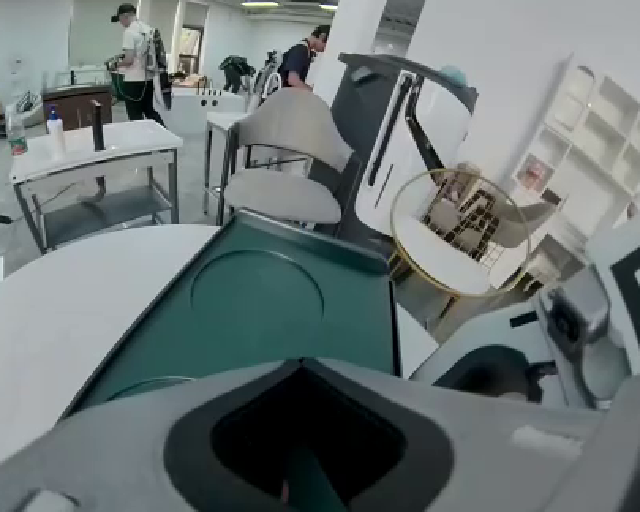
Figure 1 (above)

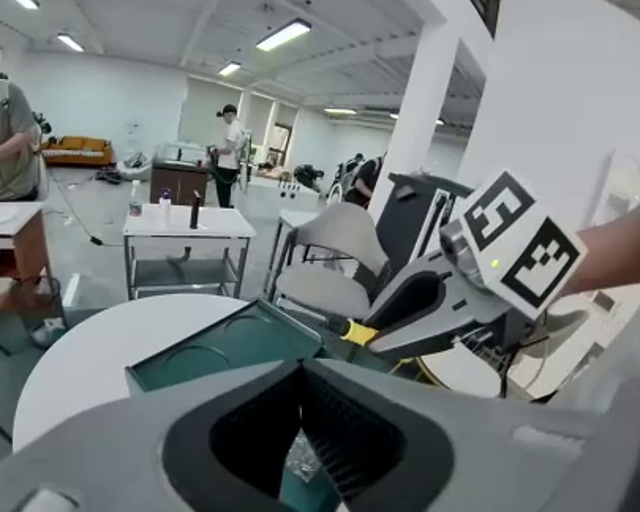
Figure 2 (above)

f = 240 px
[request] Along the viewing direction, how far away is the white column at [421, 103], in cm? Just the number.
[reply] 163.2
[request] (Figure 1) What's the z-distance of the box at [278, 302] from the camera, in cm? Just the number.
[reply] 14.3
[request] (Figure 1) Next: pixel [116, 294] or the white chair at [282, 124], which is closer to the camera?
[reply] pixel [116, 294]
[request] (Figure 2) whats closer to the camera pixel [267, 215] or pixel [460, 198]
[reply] pixel [460, 198]
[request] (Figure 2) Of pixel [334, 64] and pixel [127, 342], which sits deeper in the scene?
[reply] pixel [334, 64]
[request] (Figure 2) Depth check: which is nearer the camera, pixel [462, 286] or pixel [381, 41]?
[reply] pixel [462, 286]
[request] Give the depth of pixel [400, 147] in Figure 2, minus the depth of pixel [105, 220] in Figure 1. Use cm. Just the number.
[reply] 93.3
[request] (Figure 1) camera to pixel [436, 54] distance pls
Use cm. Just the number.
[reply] 173.8
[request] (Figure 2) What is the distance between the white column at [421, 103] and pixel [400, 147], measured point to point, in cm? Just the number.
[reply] 40.0
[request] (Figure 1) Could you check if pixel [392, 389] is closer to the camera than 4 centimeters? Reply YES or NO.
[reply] NO
